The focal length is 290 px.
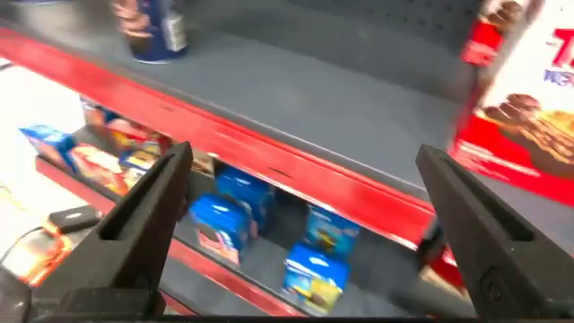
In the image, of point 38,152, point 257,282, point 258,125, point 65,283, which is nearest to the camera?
point 65,283

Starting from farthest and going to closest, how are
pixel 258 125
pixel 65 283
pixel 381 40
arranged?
pixel 381 40 → pixel 258 125 → pixel 65 283

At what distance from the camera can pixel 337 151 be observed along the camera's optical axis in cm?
25.8

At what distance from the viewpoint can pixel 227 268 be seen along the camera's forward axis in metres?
0.58

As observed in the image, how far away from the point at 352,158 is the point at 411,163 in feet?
0.16

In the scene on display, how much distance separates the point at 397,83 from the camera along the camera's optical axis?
32.7cm

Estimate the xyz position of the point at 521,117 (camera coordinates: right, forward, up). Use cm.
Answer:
(17.6, 21.8, 3.2)

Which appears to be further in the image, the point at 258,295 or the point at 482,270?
the point at 258,295

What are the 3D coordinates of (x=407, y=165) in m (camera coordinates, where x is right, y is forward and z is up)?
(0.103, 0.250, -0.004)

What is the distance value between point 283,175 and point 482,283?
0.22m

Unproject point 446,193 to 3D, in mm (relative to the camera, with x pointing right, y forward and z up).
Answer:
(56, 102, -11)

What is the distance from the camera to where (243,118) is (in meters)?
0.28

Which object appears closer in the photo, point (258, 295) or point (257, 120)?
point (257, 120)

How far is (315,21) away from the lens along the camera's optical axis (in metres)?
0.42

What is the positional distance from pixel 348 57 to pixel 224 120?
174 mm

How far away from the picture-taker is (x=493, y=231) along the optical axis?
80 millimetres

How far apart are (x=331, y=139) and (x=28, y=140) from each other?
2.836 feet

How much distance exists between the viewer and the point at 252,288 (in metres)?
0.56

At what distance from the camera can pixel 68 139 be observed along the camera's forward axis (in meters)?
0.71

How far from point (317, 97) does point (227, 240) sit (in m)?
0.35

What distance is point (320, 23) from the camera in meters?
0.41

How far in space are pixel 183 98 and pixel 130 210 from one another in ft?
0.77
